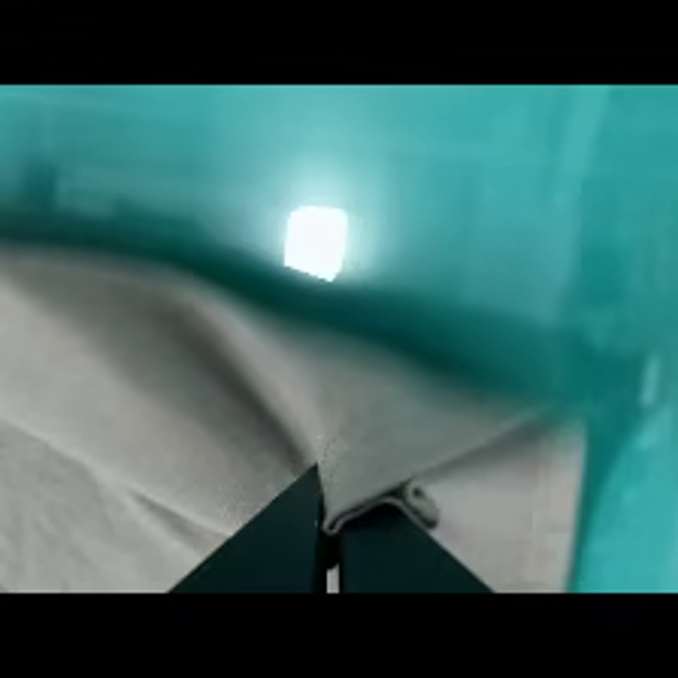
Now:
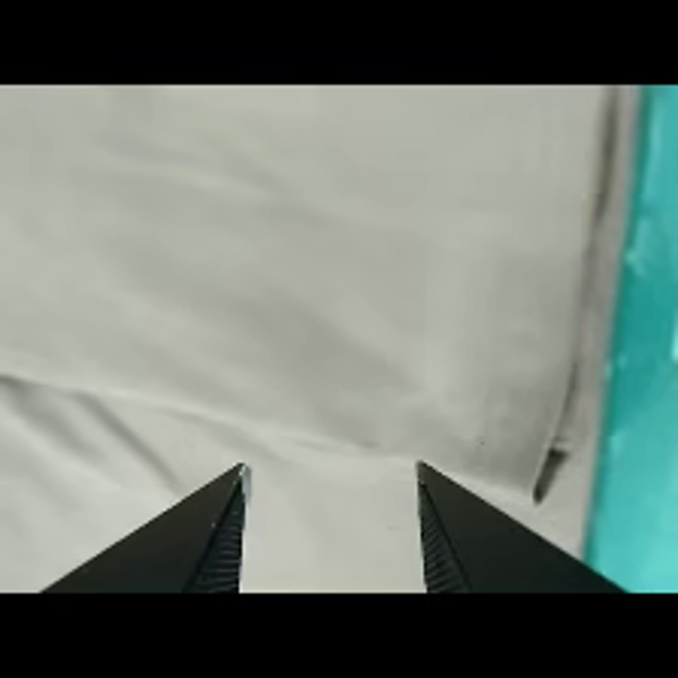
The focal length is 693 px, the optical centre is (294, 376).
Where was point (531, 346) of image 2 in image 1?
[531, 465]
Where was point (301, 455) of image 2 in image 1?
hidden
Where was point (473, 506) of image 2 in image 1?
on the gripper
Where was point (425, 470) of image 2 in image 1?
on the gripper
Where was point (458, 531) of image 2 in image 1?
on the gripper
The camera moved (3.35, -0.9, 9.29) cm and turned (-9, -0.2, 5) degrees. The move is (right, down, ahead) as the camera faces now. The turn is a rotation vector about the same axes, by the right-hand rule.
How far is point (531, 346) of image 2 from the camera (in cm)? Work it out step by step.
In image 1: (531, 465)
Lens distortion: small
With the camera's turn undone = (531, 465) rotated by (9, 0.2, -5) degrees = (535, 335)
Disparity in y = 335 - 346 = -11 px
Pixels from centre = 335 - 376 = -41 px
Depth = (focal length * move down - pixels from centre * move ahead) / disparity = (693 * (-0.9) - (-41) * 9.29) / (-11) = (-623.7 - (-380.89)) / (-11) = -242.81 / (-11) = 22.1 cm
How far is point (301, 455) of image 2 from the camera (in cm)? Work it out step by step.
In image 1: hidden, so can't triangulate
Estimated depth ~ 26.1 cm
